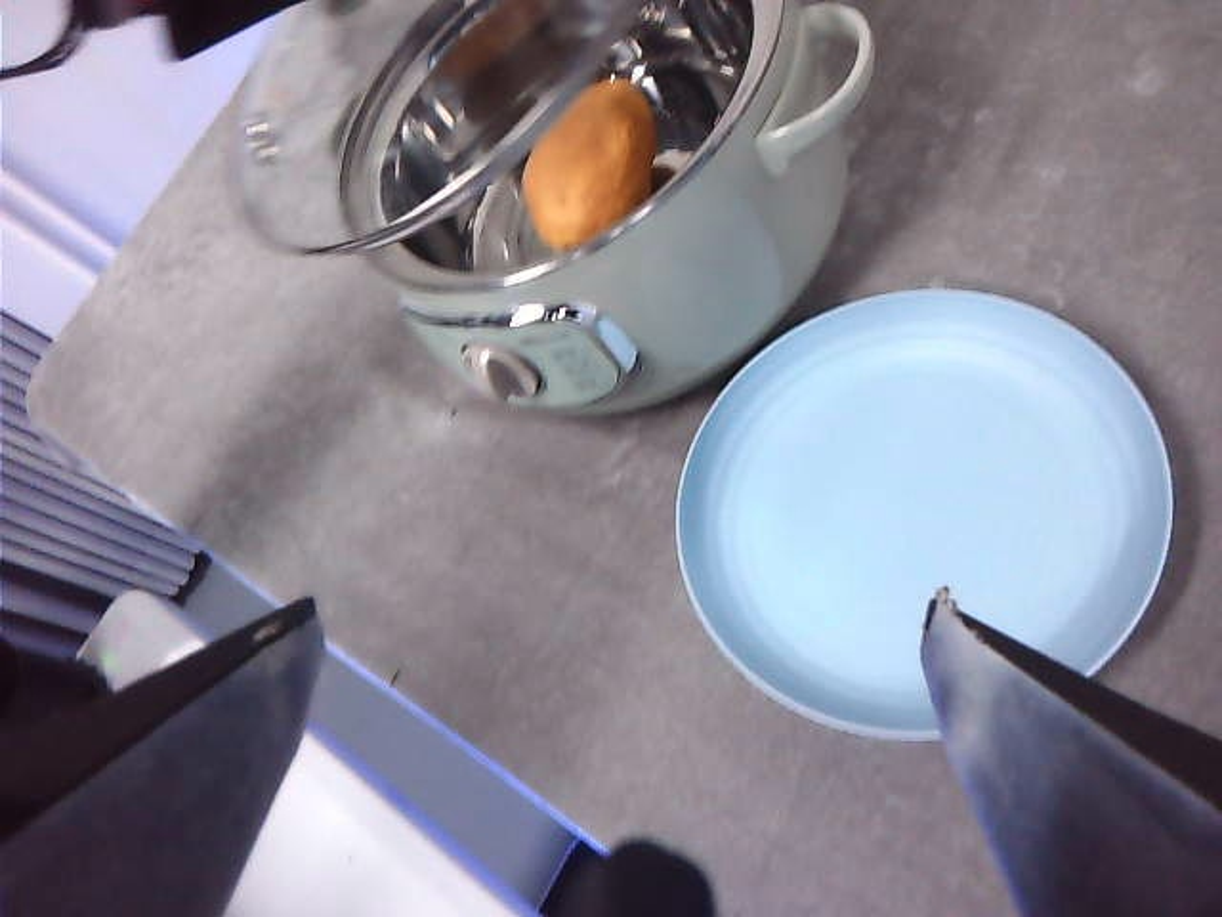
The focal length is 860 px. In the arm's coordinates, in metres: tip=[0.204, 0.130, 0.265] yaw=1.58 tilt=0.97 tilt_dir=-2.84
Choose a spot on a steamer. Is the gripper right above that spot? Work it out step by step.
Steamer: at (726, 247)
Spot straight below the gripper: (870, 837)
Error right in the picture ~ -0.016 m
Error up in the picture ~ 0.223 m
Picture right, in the arm's axes = (cos(yaw), sin(yaw)) = (cos(1.58), sin(1.58)) = (-0.009, 1.000)
Picture up, in the arm's axes = (-sin(yaw), cos(yaw)) = (-1.000, -0.009)
Move = error right * picture right + error up * picture up = -0.016 * (-0.009, 1.000) + 0.223 * (-1.000, -0.009) = (-0.223, -0.018) m
Goal = tip + move = (0.204, 0.130) + (-0.223, -0.018) = (-0.019, 0.112) m
Distance to move = sqrt((-0.223)**2 + (-0.018)**2) = 0.224 m
Lined up (within 0.02 m)? 0.224 >= 0.02, so no
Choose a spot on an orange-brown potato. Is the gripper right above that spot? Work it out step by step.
Orange-brown potato: at (589, 163)
Spot straight below the gripper: (870, 837)
Error right in the picture ~ -0.081 m
Error up in the picture ~ 0.298 m
Picture right, in the arm's axes = (cos(yaw), sin(yaw)) = (cos(1.58), sin(1.58)) = (-0.009, 1.000)
Picture up, in the arm's axes = (-sin(yaw), cos(yaw)) = (-1.000, -0.009)
Move = error right * picture right + error up * picture up = -0.081 * (-0.009, 1.000) + 0.298 * (-1.000, -0.009) = (-0.297, -0.084) m
Goal = tip + move = (0.204, 0.130) + (-0.297, -0.084) = (-0.093, 0.046) m
Distance to move = sqrt((-0.297)**2 + (-0.084)**2) = 0.309 m
Lined up (within 0.02 m)? 0.309 >= 0.02, so no
